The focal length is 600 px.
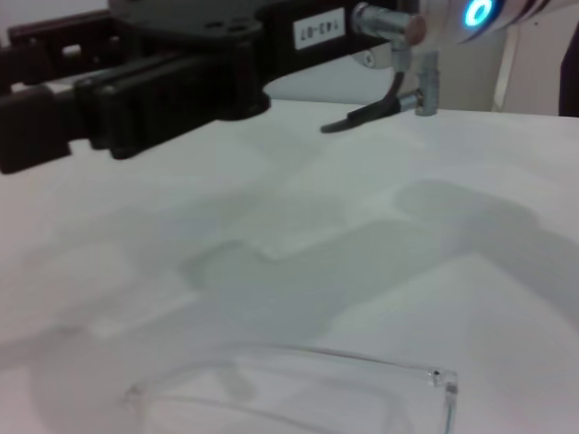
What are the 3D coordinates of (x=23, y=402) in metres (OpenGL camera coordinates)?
(-0.124, -0.086, -0.280)

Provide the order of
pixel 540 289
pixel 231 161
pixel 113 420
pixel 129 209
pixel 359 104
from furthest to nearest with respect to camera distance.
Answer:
pixel 359 104
pixel 231 161
pixel 129 209
pixel 540 289
pixel 113 420

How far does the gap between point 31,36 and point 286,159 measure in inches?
12.85

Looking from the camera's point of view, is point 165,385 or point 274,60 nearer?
point 274,60

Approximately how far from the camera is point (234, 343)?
0.32m

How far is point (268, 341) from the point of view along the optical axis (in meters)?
0.32

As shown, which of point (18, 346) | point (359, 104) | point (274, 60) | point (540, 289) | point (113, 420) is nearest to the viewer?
point (274, 60)

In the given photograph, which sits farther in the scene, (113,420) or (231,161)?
(231,161)

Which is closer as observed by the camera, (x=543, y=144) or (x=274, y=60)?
(x=274, y=60)

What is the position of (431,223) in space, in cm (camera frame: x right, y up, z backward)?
(9.6, -0.5, -41.3)

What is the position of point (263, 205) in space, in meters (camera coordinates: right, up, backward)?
(-0.018, 0.008, -0.429)

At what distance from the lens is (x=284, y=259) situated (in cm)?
37.6

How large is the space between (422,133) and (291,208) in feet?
0.55

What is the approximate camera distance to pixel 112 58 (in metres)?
0.18

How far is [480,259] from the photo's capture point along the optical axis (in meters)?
0.38

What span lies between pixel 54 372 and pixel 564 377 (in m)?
0.25

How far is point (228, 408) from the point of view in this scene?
0.919ft

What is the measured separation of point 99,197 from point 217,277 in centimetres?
12.9

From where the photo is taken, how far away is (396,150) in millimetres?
504

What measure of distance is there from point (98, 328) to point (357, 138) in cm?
28.4

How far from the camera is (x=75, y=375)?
295 millimetres

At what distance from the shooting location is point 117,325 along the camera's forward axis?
324mm

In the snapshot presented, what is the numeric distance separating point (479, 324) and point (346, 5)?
21.7 cm
